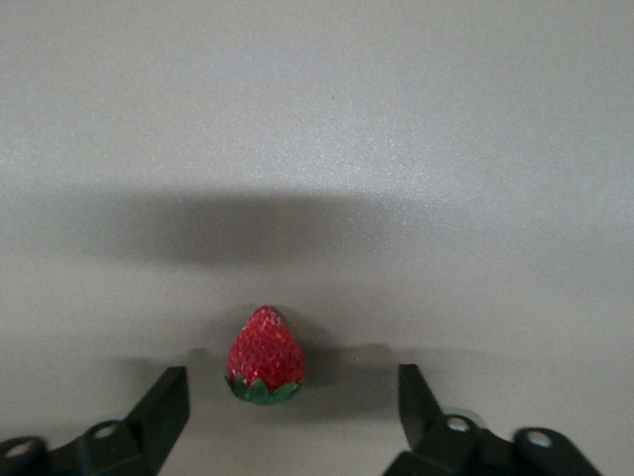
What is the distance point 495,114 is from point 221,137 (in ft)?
0.372

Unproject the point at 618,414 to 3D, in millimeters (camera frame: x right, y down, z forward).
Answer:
(136, 79, 173)

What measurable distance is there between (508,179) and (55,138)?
0.612ft

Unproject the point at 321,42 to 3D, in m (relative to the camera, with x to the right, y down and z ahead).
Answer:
(0.001, -0.079, 0.153)

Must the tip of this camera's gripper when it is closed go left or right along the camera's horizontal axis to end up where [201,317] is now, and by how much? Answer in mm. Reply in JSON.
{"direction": "left", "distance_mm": 39}

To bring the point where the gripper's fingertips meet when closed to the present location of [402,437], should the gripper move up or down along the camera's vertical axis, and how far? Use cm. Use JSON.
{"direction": "down", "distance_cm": 3.0}

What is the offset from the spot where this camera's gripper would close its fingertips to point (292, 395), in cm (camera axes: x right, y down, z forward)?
(0.0, 0.3, -1.0)

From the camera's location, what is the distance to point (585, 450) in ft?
0.580

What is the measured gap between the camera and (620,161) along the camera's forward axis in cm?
16.2

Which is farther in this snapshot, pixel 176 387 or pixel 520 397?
pixel 520 397

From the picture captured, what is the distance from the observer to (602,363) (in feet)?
0.559

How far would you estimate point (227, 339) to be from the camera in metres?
0.164

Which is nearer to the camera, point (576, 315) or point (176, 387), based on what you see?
point (176, 387)

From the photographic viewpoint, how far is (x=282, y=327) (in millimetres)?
161

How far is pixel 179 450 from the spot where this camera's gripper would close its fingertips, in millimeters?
63

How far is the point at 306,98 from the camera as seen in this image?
0.155 meters

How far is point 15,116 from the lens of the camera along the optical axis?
151 mm

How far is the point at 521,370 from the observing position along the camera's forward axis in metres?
0.169

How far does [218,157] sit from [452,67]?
0.335 ft

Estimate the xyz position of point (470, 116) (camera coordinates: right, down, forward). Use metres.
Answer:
(0.062, -0.051, 0.158)

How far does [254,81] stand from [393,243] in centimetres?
8.7

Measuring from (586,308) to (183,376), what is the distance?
0.570 feet

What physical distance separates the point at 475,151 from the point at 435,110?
24mm

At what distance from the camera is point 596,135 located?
0.161 m

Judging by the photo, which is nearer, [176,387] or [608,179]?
[176,387]
